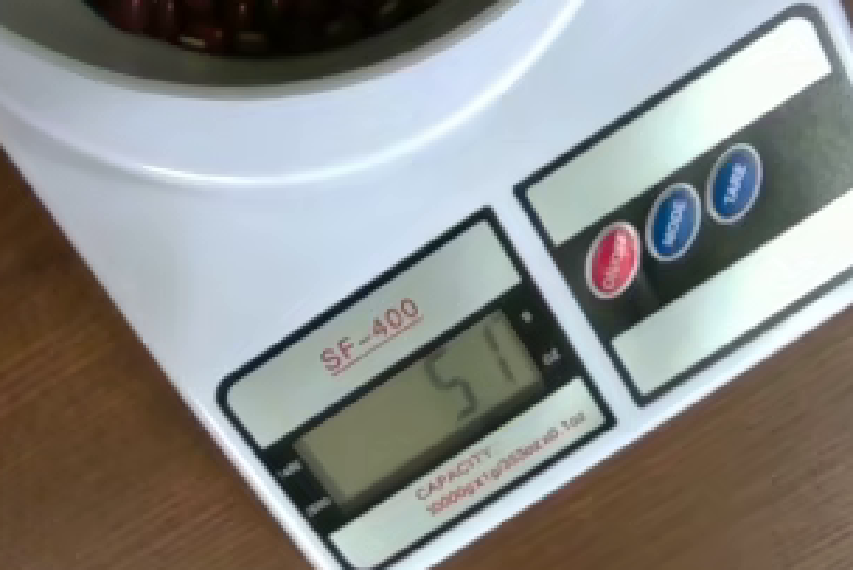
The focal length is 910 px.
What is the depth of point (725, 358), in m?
0.198
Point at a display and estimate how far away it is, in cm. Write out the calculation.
Pixel: (472, 374)
Opposite edges: (317, 478), (522, 345)
Apparent span = √((522 - 317)² + (478 - 345)²) = 244 px
Actual span ≈ 5.2 cm
Distance from the camera = focal length × actual span / apparent span = 910 × 5.2 / 244 = 19.4 cm
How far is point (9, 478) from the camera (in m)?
0.214
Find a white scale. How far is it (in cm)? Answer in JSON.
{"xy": [447, 259], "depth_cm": 18.6}
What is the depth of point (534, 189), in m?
0.183
